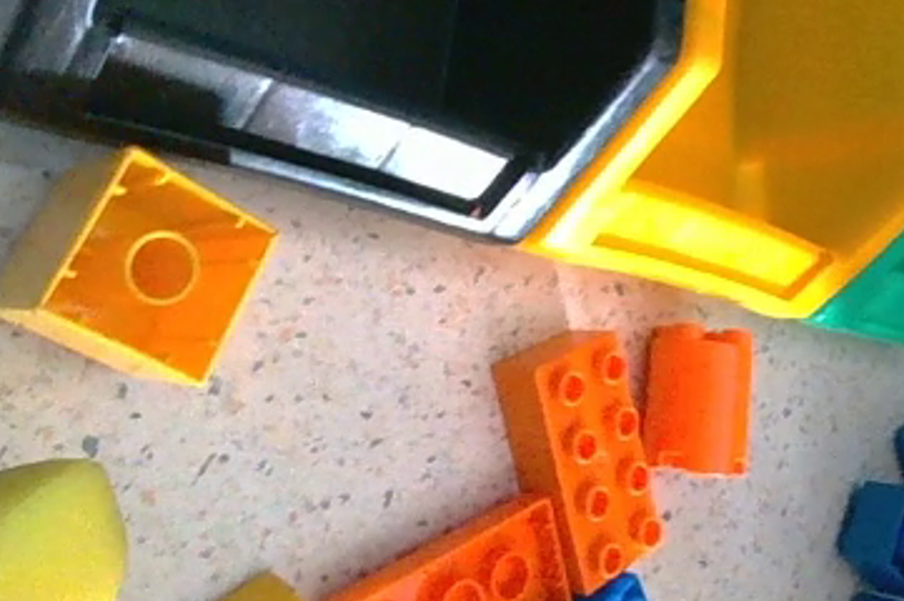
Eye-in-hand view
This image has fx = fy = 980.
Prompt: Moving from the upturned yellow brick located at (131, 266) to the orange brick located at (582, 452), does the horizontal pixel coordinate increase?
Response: yes

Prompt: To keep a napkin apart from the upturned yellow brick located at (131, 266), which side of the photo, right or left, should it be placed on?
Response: right

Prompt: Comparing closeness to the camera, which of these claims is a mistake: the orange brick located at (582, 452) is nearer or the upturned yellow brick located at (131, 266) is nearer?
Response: the orange brick is nearer

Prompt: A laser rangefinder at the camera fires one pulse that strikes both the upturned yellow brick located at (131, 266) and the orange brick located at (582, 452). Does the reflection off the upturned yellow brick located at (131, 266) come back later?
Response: no

